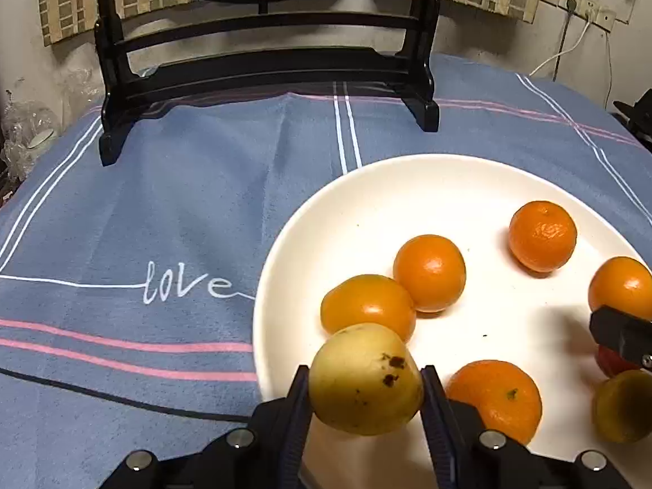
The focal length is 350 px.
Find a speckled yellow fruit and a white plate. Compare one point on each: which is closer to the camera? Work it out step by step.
Speckled yellow fruit: at (365, 386), depth: about 9.5 cm
White plate: at (375, 483), depth: about 12.0 cm
Comparison: 9.5 < 12.0
Answer: speckled yellow fruit
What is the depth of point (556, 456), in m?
0.14
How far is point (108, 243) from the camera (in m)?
0.19
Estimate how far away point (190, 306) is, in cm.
16.3
